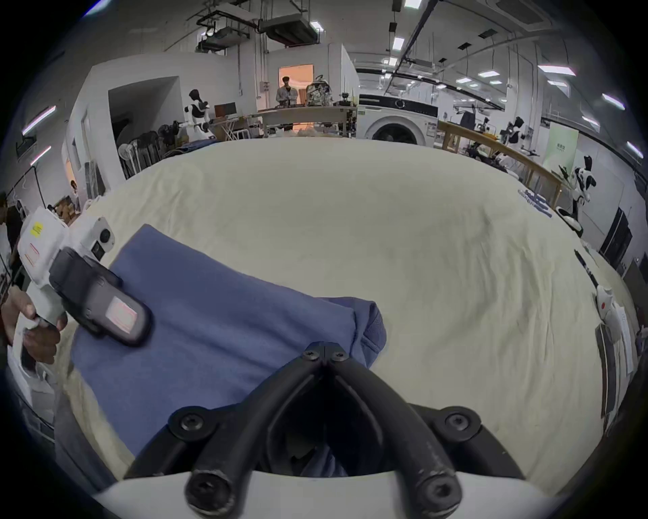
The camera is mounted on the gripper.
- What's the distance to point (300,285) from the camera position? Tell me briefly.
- Looking through the camera, point (300,285) is about 16.5 cm away.
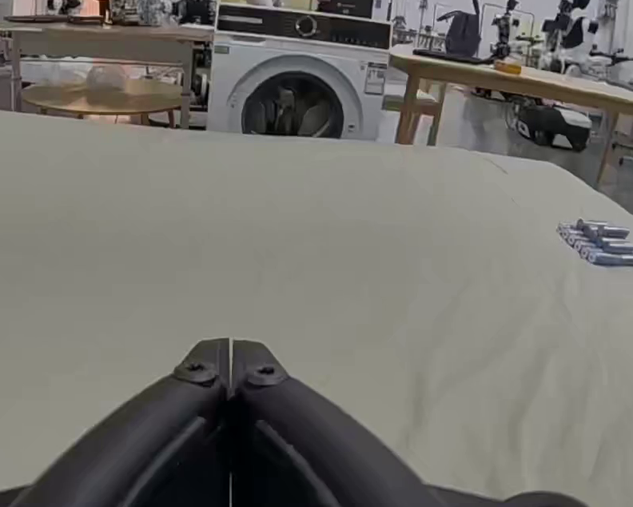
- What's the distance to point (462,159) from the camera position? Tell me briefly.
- Looking through the camera, point (462,159) is about 99.3 cm away.
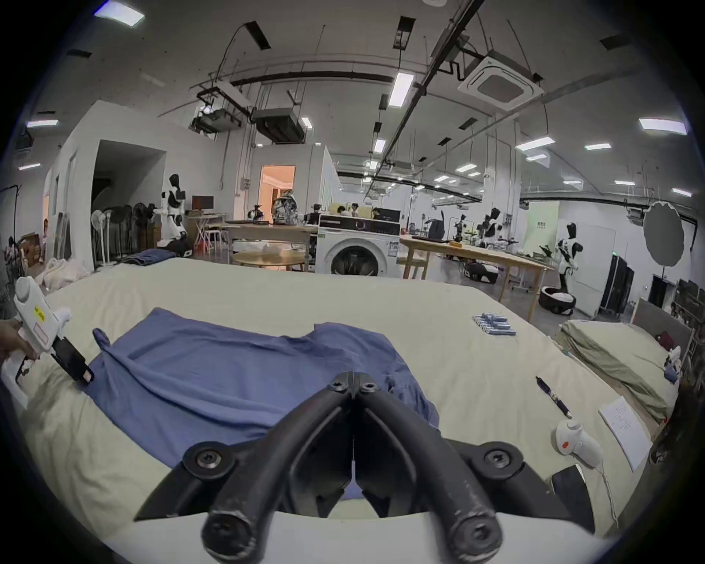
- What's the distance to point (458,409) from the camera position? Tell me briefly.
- Looking through the camera, point (458,409) is about 28.0 cm away.
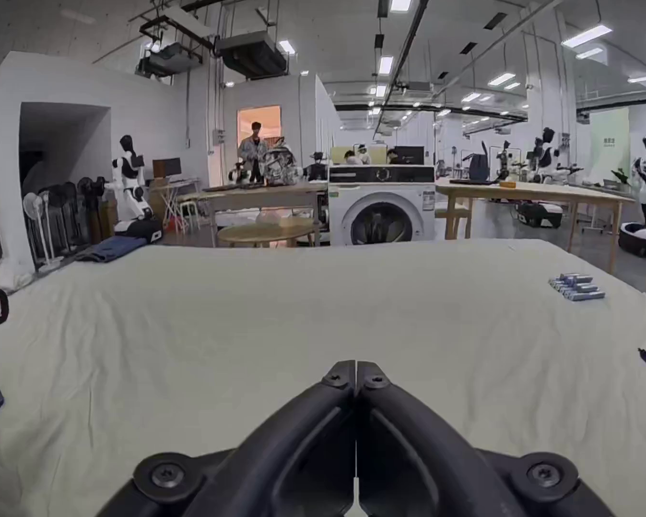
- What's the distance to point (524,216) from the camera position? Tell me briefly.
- Looking through the camera, point (524,216) is about 340.0 cm away.
